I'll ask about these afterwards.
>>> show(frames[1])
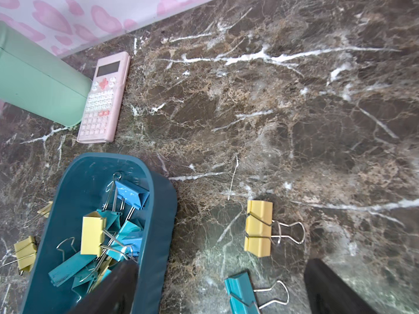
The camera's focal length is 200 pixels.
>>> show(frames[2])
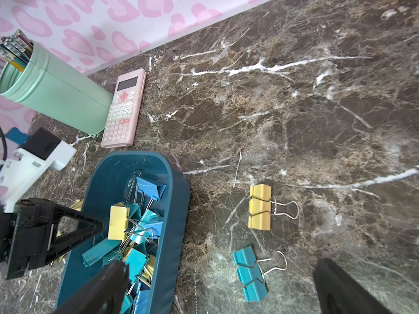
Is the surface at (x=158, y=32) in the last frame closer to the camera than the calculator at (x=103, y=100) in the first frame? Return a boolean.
false

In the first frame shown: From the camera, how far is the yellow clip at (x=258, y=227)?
19.5 cm

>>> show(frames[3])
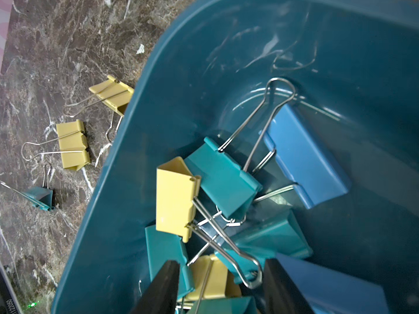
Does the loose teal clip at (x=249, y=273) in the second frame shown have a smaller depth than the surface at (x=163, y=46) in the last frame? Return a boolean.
false

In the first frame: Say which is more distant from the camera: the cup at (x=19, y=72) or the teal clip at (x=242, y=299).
the cup

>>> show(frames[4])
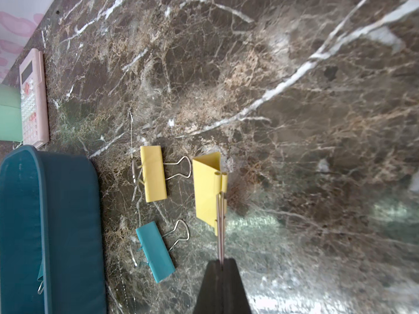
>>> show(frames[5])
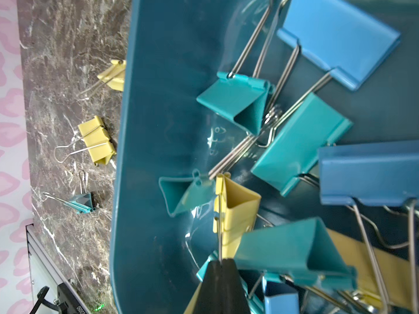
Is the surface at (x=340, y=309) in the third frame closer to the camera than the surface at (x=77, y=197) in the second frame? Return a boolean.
true

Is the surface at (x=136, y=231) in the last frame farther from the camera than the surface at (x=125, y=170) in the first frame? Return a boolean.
false

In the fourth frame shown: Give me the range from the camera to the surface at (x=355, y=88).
11.7 cm

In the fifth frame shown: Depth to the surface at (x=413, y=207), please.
7.8 cm

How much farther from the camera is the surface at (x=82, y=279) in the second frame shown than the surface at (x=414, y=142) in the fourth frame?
20.0 cm

